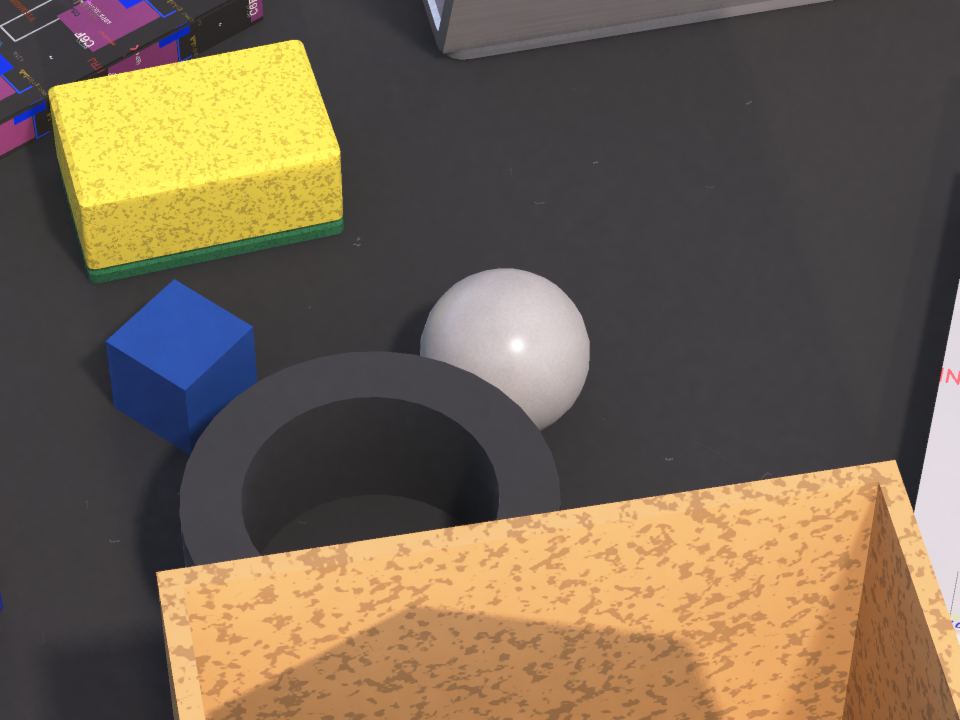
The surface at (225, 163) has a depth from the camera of 42 inches.
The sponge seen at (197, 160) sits 42 inches from the camera.
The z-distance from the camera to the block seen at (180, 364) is 40 inches.
